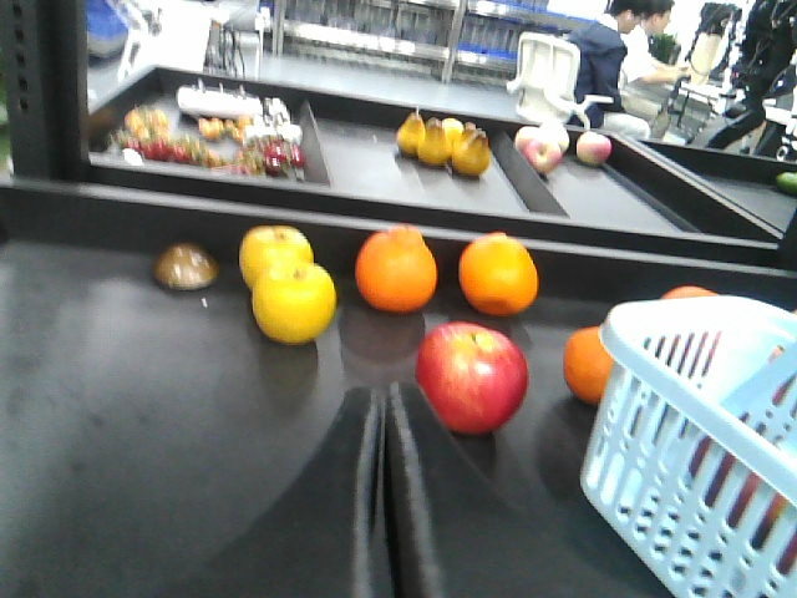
Estimate the camera-relative 3D coordinates of the loose red apple. Units: metres. Axes: x right, y up, z backward.
(0.083, -0.091, -0.554)

